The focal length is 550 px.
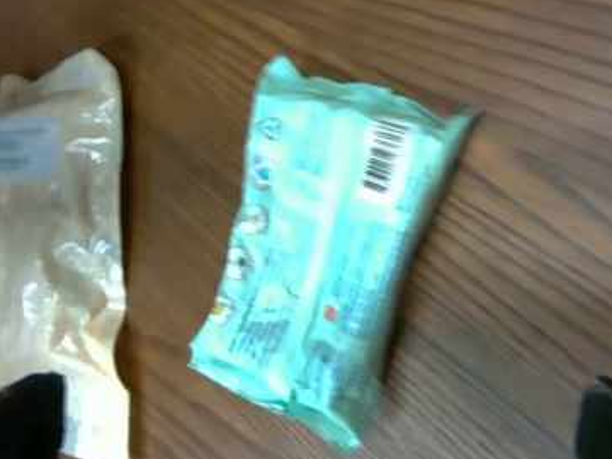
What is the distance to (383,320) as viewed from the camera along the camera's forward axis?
19.3 centimetres

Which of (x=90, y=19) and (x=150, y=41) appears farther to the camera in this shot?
(x=90, y=19)

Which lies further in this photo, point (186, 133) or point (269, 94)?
point (186, 133)

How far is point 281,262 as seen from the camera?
8.17 inches

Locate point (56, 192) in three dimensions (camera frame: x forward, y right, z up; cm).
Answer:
(29.3, -13.1, 2.0)

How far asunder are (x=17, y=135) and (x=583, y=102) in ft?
0.920

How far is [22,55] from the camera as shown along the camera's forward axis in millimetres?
356

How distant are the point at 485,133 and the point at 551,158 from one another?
23mm

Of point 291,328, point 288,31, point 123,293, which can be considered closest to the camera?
point 291,328

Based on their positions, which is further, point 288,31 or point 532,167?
point 288,31

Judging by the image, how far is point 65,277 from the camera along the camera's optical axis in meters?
0.295

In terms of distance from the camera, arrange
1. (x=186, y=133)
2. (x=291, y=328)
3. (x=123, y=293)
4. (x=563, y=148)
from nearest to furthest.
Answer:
(x=563, y=148) → (x=291, y=328) → (x=186, y=133) → (x=123, y=293)

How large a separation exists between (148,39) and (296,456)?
21.4cm

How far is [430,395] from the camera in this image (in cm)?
20.2

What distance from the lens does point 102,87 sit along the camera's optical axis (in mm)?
286

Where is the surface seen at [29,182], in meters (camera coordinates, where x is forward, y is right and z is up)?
(0.298, -0.149, 0.025)

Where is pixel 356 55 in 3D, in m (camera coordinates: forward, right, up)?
(0.212, 0.020, 0.068)

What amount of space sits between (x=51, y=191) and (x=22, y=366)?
10.7 centimetres

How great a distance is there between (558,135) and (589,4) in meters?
0.041

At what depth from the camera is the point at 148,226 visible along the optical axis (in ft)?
0.949

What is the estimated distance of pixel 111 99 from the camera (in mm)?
284

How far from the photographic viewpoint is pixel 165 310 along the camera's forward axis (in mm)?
285

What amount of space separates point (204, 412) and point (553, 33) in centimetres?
22.2
